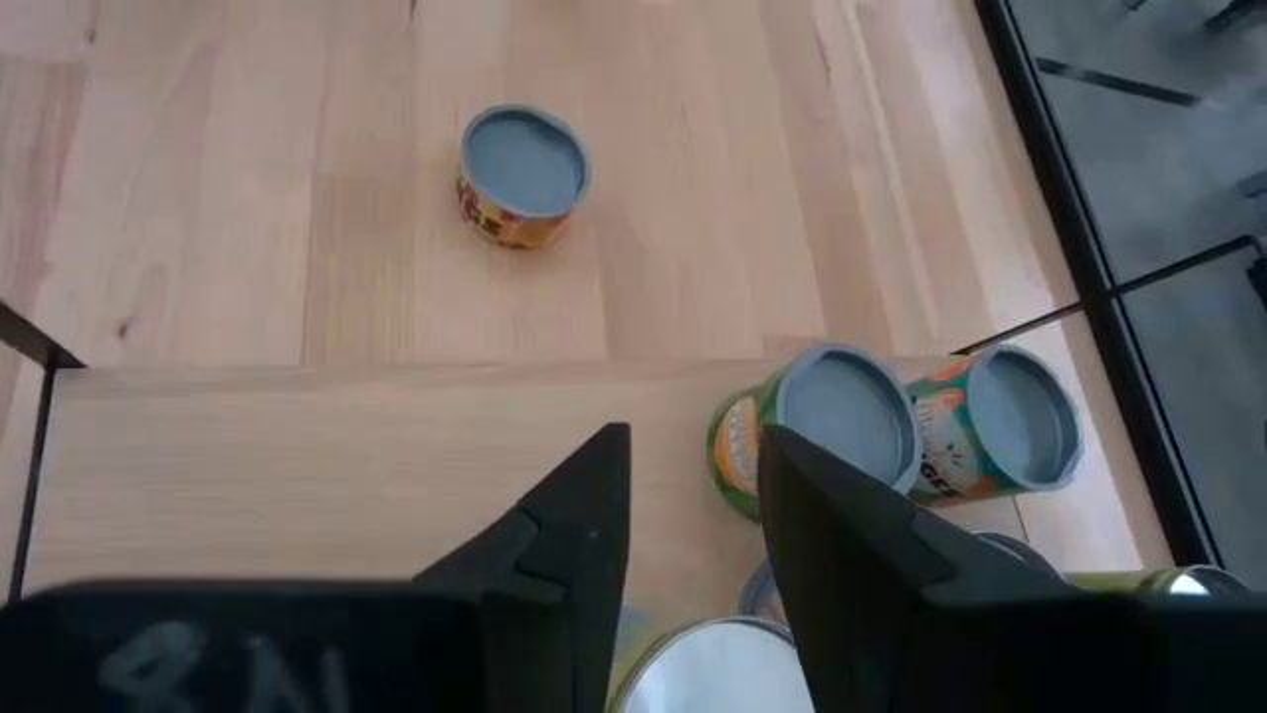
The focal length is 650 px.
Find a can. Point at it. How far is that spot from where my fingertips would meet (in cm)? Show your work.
Where the fingertips would meet: pixel (697, 465), depth ≈ 10.9 cm
Can: pixel (525, 161), depth ≈ 31.8 cm
Forward = object depth − fingertip depth = 31.8 − 10.9 = 20.9 cm
Right of the fingertips ≈ -6.5 cm
Down from the fingertips ≈ -11.4 cm
Total distance = √(forward² + right² + down²) = √(20.9² + (-6.5)² + (-11.4)²) = 24.7 cm
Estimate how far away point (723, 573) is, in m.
0.256
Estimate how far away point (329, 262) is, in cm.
29.3
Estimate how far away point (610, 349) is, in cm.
32.8
